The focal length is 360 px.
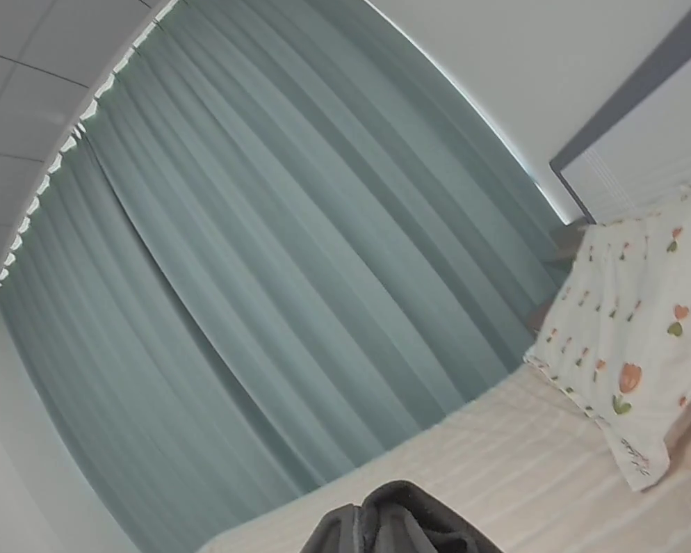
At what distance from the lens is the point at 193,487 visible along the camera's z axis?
1782 millimetres

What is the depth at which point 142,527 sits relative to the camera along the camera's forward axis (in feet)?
6.397

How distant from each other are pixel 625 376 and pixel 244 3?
214.9 cm

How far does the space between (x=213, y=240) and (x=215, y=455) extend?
3.654ft

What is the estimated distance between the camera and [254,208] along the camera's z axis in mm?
1600

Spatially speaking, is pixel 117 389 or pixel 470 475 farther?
pixel 117 389

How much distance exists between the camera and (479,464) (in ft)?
2.222

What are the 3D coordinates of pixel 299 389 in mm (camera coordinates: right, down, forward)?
(-212, 508, 1569)

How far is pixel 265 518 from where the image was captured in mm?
1240

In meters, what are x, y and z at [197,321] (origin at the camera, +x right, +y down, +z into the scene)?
(-0.734, 0.209, 1.707)

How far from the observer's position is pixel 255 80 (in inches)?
62.34

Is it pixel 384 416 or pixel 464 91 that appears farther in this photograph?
pixel 384 416

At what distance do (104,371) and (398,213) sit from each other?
1952 mm

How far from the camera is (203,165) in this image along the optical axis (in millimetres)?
1672

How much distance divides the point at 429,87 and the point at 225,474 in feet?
6.876

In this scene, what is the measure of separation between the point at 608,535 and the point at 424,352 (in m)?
1.111

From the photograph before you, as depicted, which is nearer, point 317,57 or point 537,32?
point 537,32

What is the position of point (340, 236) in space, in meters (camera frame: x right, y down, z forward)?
(-0.022, -0.167, 1.496)

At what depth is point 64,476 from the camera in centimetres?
195.9

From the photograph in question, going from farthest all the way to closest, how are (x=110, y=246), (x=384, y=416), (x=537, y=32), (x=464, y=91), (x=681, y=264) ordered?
1. (x=110, y=246)
2. (x=384, y=416)
3. (x=464, y=91)
4. (x=537, y=32)
5. (x=681, y=264)

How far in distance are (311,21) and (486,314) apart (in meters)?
1.514

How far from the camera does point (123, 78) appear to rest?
183.4cm

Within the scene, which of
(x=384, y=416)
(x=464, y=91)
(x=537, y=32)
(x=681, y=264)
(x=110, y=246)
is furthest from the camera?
(x=110, y=246)
